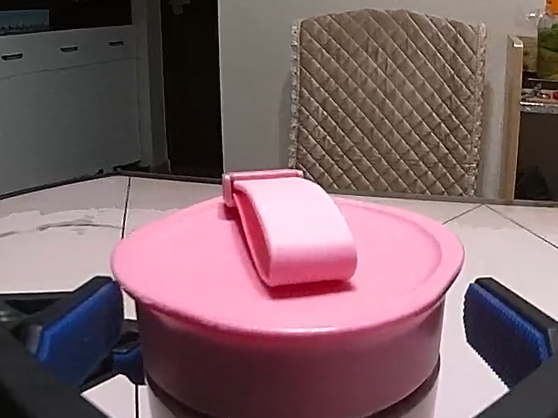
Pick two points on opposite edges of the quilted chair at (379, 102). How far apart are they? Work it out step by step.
Physical size ≈ 40.7 cm
Edges: (292, 101), (483, 104)
Size in the image = sqrt((483 - 292)^2 + (104 - 101)^2) = 191 px
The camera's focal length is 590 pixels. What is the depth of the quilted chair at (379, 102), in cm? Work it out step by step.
Distance = focal length * physical size / size in the image = 590 * 40.7 / 191 = 125.7 cm
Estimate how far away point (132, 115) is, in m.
3.077
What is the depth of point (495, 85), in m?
1.277
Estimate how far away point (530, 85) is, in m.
1.047
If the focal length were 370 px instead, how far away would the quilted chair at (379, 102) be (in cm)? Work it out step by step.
Distance = focal length * physical size / size in the image = 370 * 40.7 / 191 = 78.8 cm
